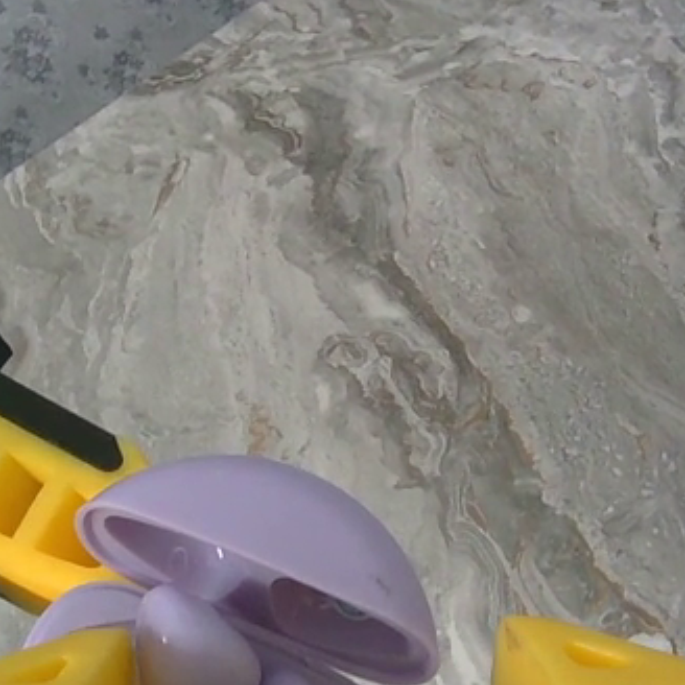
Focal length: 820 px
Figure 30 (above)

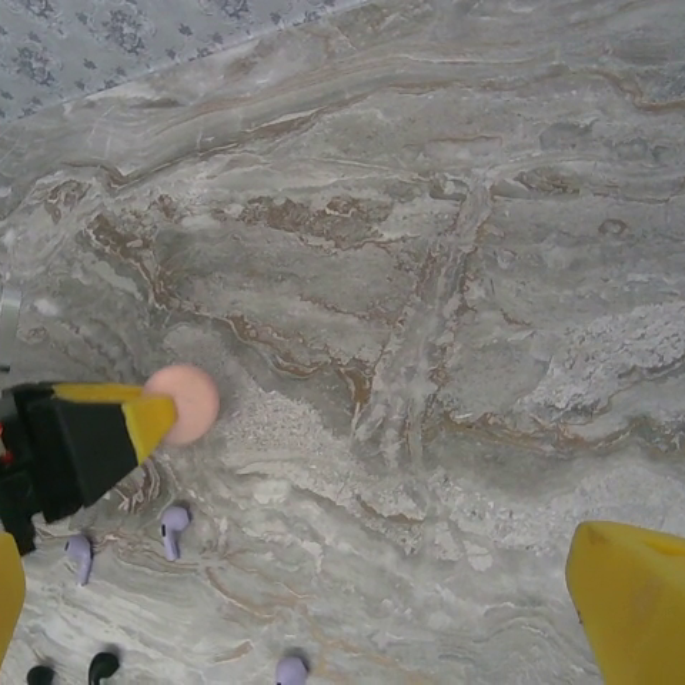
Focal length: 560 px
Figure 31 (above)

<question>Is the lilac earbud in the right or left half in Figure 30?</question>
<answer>left</answer>
